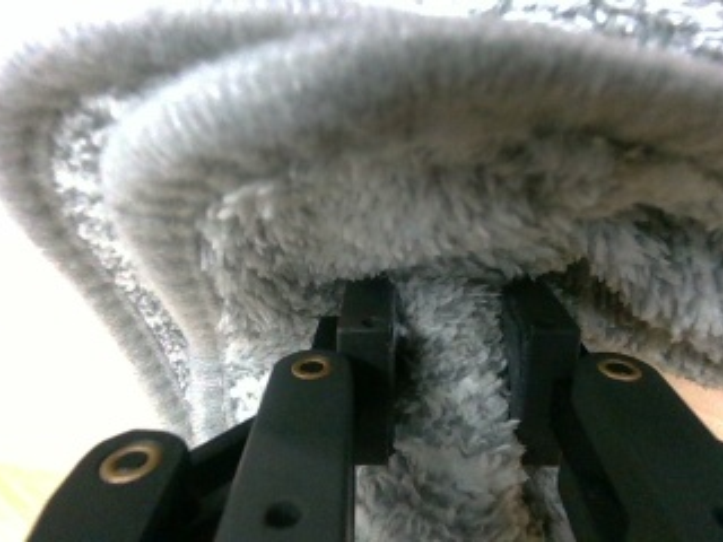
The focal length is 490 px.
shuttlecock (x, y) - not found
grey cloth (x, y) - (453, 190)
